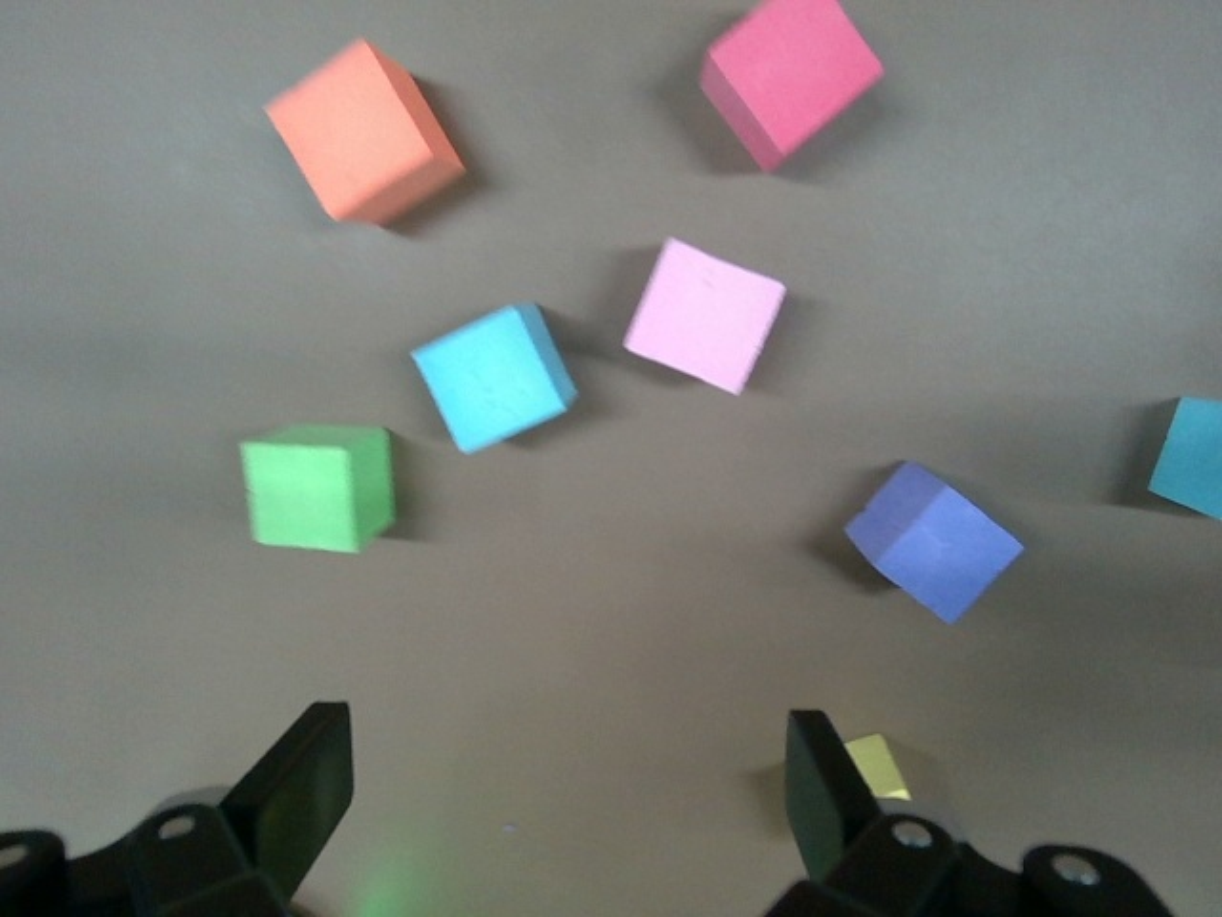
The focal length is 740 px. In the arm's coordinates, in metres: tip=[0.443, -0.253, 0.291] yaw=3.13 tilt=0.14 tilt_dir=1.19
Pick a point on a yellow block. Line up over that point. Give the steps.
Yellow block: pixel (871, 755)
Going straight down, the gripper lands at: (623, 463)
Gap right in the image ≈ 0.159 m
Gap up in the image ≈ -0.195 m
Image right, in the arm's axes = (cos(yaw), sin(yaw)) = (cos(3.13), sin(3.13)) = (-1.000, 0.012)
Image up, in the arm's axes = (-sin(yaw), cos(yaw)) = (-0.012, -1.000)
Move = gap right * image right + gap up * image up = 0.159 * (-1.000, 0.012) + (-0.195) * (-0.012, -1.000) = (-0.157, 0.197) m
Goal = tip + move = (0.443, -0.253) + (-0.157, 0.197) = (0.286, -0.056) m
Distance to move = sqrt((-0.157)^2 + 0.197^2) = 0.252 m
Lined up before moving (within 0.02 m)? 0.252 >= 0.02, so no
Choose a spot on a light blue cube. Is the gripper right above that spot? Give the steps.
Light blue cube: pixel (1186, 478)
Going straight down, the gripper lands at: (623, 463)
Gap right in the image ≈ 0.334 m
Gap up in the image ≈ -0.010 m
Image right, in the arm's axes = (cos(yaw), sin(yaw)) = (cos(3.13), sin(3.13)) = (-1.000, 0.012)
Image up, in the arm's axes = (-sin(yaw), cos(yaw)) = (-0.012, -1.000)
Move = gap right * image right + gap up * image up = 0.334 * (-1.000, 0.012) + (-0.010) * (-0.012, -1.000) = (-0.334, 0.014) m
Goal = tip + move = (0.443, -0.253) + (-0.334, 0.014) = (0.109, -0.239) m
Distance to move = sqrt((-0.334)^2 + 0.014^2) = 0.334 m
Lined up (within 0.02 m)? 0.334 >= 0.02, so no
